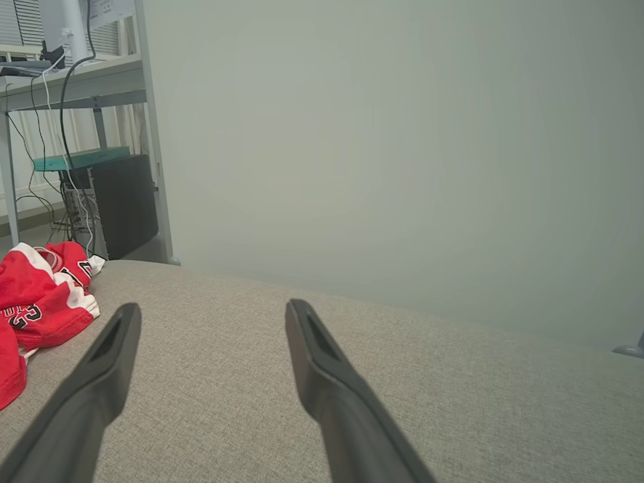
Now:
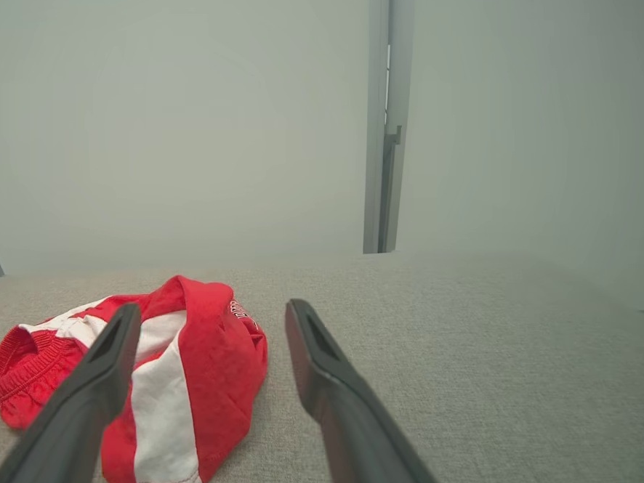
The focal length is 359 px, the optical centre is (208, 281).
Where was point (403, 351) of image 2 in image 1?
out of view
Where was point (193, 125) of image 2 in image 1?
[437, 131]
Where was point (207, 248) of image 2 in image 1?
[405, 282]
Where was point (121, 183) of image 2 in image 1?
[319, 187]
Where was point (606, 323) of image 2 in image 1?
out of view
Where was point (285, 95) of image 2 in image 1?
[592, 107]
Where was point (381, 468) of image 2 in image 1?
on the gripper
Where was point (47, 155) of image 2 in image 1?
[246, 145]
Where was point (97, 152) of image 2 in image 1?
[303, 148]
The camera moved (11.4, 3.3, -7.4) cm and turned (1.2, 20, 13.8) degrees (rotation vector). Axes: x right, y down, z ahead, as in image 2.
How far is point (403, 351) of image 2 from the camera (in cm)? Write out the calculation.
In image 1: out of view, so can't triangulate
Depth by eye ≈ 28.9 cm
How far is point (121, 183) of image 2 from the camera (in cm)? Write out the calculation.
In image 1: (319, 187)
Lens distortion: small
With the camera's turn undone = (319, 187) rotated by (-1.2, -20, -13.8) degrees = (168, 190)
Disparity in x = 168 - 121 = 47 px
Pixels from centre = 168 - 208 = -40 px
Depth = (focal length × move right - pixels from centre × move ahead) / disparity = (359 × 11.4 - (-40) × (-7.4)) / 47 = (4092.6 - 296) / 47 = 3796.6 / 47 = 80.8 cm
